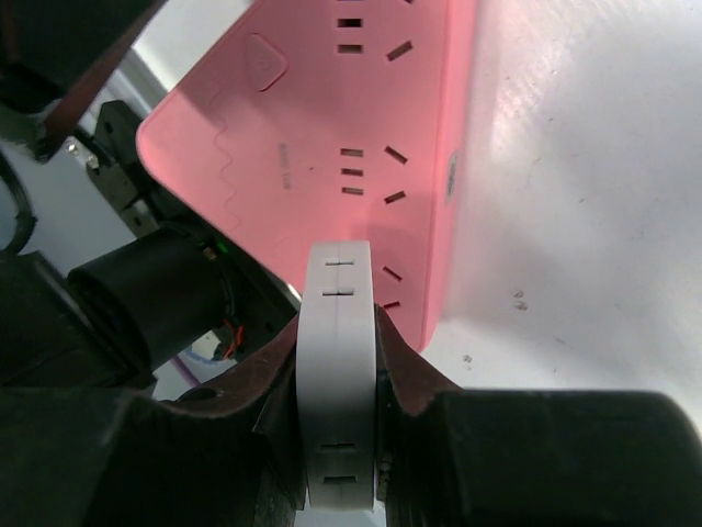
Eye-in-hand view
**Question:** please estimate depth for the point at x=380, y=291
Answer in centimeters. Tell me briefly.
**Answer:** From the lens, the point at x=380, y=291 is about 15.2 cm away.

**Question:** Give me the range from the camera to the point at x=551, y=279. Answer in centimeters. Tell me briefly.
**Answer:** The point at x=551, y=279 is at a depth of 15.3 cm.

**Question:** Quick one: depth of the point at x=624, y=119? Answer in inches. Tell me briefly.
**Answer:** From where the picture was taken, the point at x=624, y=119 is about 4.7 in away.

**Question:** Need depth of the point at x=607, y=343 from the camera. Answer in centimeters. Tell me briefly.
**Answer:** The depth of the point at x=607, y=343 is 15.3 cm.

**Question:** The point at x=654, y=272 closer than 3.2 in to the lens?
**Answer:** No

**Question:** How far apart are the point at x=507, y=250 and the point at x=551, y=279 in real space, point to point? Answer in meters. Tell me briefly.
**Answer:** From the point at x=507, y=250 to the point at x=551, y=279 it is 0.018 m.

